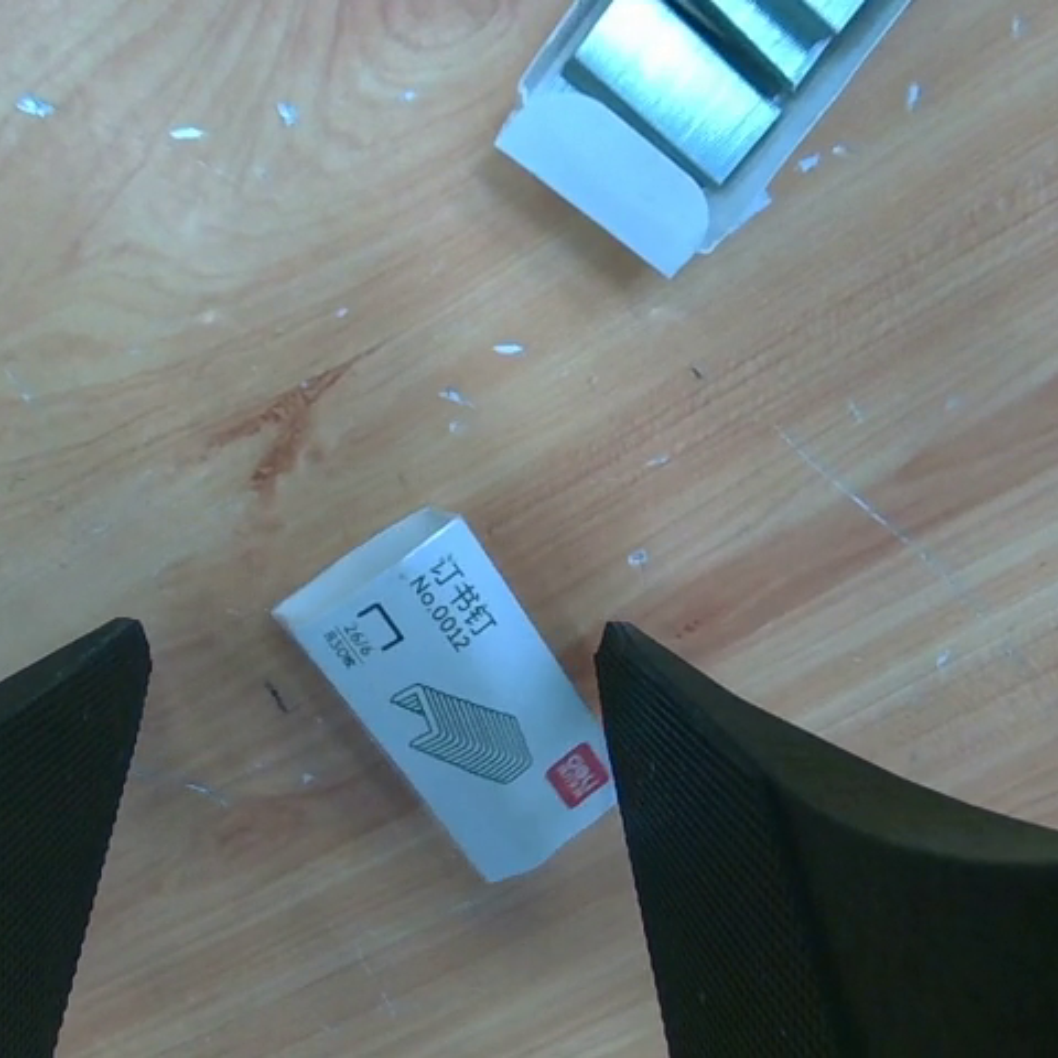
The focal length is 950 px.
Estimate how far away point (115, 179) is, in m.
0.13
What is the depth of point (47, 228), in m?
0.14
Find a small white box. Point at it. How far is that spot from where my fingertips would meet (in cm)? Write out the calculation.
Where the fingertips would meet: pixel (368, 649), depth ≈ 14.9 cm
Small white box: pixel (411, 627), depth ≈ 13.6 cm
Ahead = object depth - fingertip depth = 13.6 - 14.9 = -1.3 cm
Right of the fingertips ≈ 0.7 cm
Down from the fingertips ≈ -0.5 cm
Total distance = √(ahead² + right² + down²) = √((-1.3)² + 0.7² + (-0.5)²) = 1.6 cm
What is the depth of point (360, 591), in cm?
13.4
